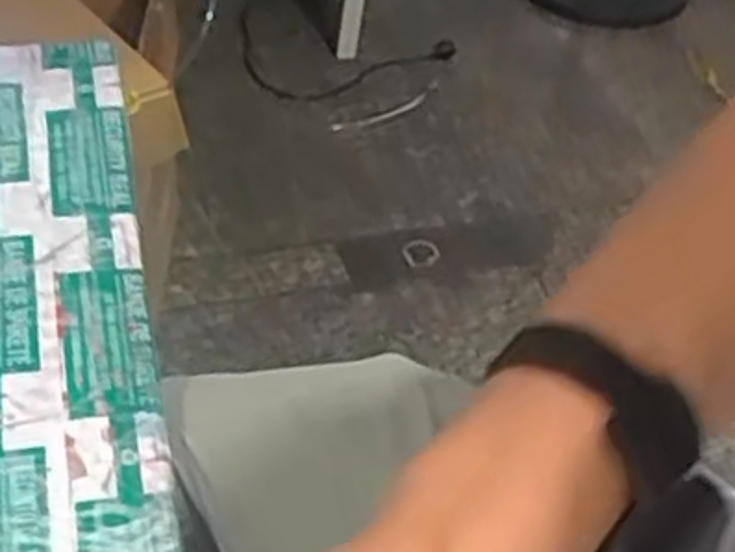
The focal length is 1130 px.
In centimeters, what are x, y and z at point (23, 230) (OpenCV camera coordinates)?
(-20.7, -2.7, 67.6)

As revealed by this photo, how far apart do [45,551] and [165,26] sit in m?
1.107

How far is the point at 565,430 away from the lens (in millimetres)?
337

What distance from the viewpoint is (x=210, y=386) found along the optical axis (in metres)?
0.654

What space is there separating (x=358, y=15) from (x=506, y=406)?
1.797m

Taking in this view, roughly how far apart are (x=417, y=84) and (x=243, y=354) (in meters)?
0.754

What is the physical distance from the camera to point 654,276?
0.384 meters

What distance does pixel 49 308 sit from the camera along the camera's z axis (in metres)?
0.632

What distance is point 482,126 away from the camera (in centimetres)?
196.9

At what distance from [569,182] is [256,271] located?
22.22 inches

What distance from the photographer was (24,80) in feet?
2.565

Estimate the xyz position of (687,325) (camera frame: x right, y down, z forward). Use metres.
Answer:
(0.106, 0.016, 0.381)

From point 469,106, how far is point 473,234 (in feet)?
1.142

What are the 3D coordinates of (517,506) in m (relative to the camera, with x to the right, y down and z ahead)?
(0.043, 0.066, 0.328)

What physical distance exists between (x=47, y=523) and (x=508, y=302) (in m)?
1.193

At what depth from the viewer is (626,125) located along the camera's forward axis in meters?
2.042

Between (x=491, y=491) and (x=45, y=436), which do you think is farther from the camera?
(x=45, y=436)

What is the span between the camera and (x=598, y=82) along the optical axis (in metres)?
2.123

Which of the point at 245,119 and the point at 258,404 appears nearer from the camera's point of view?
the point at 258,404

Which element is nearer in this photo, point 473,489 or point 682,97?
point 473,489

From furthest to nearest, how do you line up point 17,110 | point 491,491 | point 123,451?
point 17,110 > point 123,451 > point 491,491

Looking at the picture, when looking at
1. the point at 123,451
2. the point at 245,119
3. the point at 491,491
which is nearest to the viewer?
the point at 491,491

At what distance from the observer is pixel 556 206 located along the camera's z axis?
184.4 cm
